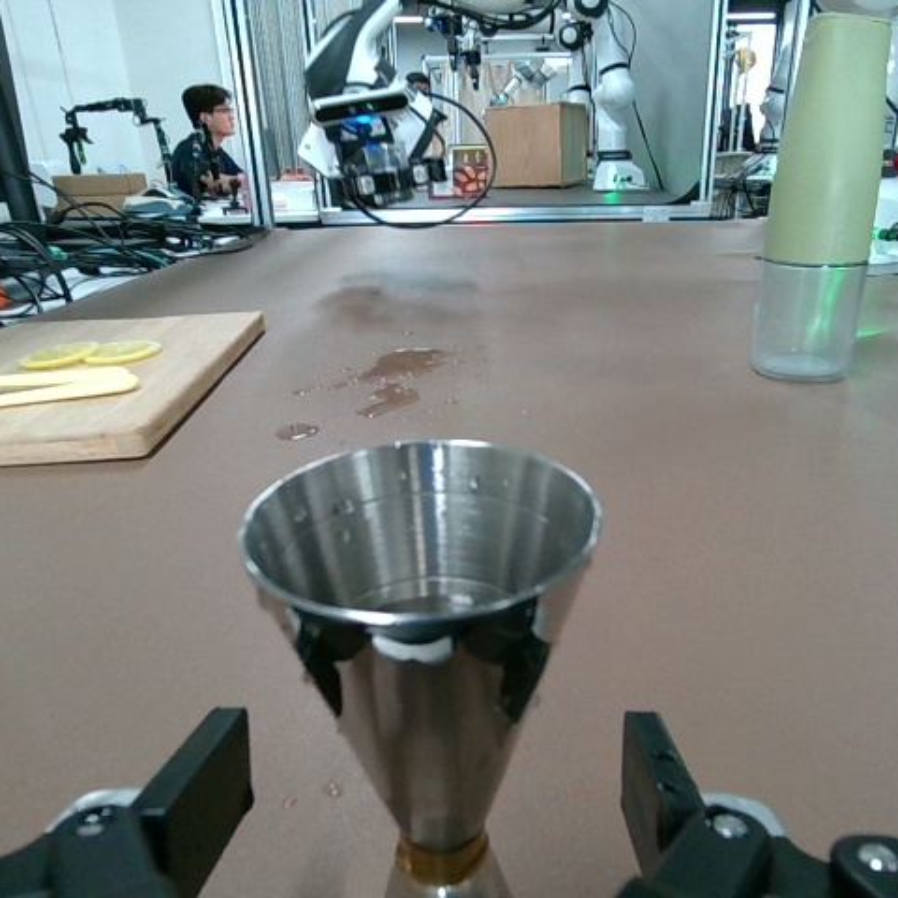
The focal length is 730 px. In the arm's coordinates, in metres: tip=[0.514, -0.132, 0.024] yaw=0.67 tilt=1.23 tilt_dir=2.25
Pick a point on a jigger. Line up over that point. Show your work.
Jigger: pixel (420, 580)
Where the gripper would land: (449, 848)
Gap right in the image ≈ 0.003 m
Gap up in the image ≈ -0.029 m (as if seen from straight overhead; perspective puts the point's pixel above the landing spot)
Image right, in the arm's axes = (cos(yaw), sin(yaw)) = (cos(0.67), sin(0.67)) = (0.784, 0.621)
Image up, in the arm's axes = (-sin(yaw), cos(yaw)) = (-0.621, 0.784)
Move = gap right × image right + gap up × image up = 0.003 × (0.784, 0.621) + (-0.029) × (-0.621, 0.784) = (0.020, -0.021) m
Goal = tip + move = (0.514, -0.132) + (0.020, -0.021) = (0.534, -0.153) m
Distance to move = √(0.020² + (-0.021)²) = 0.029 m
Lined up before the move (within 0.02 m)? 0.029 ≥ 0.02, so no
